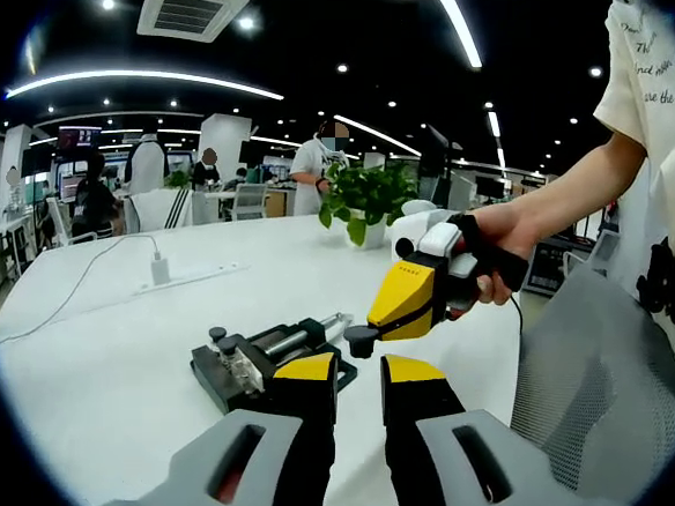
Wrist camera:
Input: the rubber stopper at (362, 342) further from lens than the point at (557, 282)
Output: no
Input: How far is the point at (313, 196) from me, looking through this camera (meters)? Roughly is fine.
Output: I'd estimate 1.68 meters.
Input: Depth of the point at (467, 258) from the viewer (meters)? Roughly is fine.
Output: It's about 0.16 meters away.
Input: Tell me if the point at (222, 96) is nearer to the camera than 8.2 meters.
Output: yes
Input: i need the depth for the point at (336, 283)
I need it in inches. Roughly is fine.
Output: Around 20 inches.
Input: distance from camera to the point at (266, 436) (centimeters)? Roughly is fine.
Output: 5 centimeters or so.
